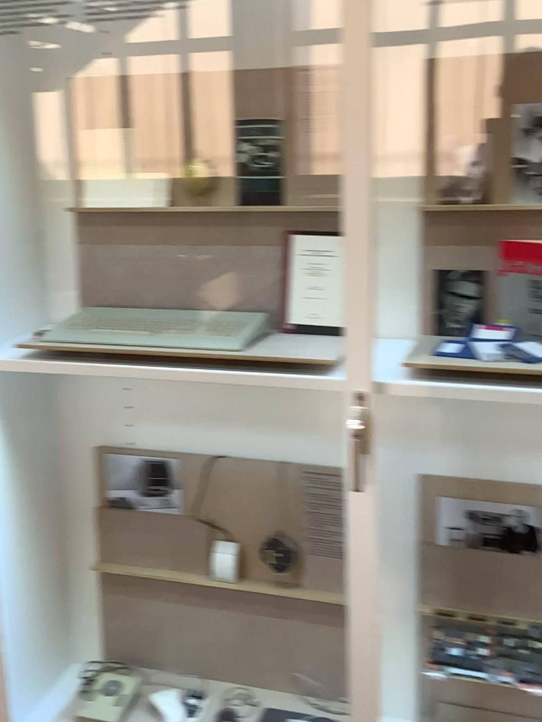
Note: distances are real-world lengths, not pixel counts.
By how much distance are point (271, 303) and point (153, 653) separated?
40.7 inches

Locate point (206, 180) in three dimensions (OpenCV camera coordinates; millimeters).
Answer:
(-150, -418, 1980)

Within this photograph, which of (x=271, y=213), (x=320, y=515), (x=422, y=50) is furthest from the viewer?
(x=320, y=515)

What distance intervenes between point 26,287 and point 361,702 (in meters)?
1.25

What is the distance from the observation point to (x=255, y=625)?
225 cm

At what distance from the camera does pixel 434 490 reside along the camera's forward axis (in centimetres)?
207

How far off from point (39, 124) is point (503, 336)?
1.21 m

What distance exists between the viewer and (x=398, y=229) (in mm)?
1912

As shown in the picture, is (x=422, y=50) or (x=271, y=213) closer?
(x=422, y=50)

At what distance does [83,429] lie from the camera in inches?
90.7

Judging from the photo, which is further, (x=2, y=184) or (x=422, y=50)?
(x=2, y=184)

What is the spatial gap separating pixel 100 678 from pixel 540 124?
1.73 metres

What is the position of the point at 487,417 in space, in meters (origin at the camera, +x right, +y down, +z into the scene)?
(0.49, 0.13, 2.01)

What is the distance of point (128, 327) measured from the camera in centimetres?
199

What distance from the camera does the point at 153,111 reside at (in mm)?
1991

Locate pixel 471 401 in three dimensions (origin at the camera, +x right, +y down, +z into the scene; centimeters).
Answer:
(41, 8, 181)

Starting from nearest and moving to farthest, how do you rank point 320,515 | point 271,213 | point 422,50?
point 422,50
point 271,213
point 320,515

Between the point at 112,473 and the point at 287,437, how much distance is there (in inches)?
20.0

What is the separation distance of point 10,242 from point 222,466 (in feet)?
2.52

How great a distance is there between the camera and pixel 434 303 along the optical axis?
6.32ft

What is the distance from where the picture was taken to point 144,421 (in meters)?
2.23

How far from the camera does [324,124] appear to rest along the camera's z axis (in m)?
1.87

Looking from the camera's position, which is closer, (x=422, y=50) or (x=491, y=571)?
(x=422, y=50)
